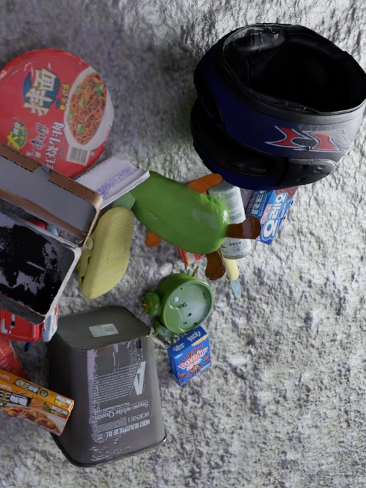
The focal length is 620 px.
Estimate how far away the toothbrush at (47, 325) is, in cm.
111.9
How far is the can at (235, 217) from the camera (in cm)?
118.1
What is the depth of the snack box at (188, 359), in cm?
126.9
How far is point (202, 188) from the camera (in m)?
1.165
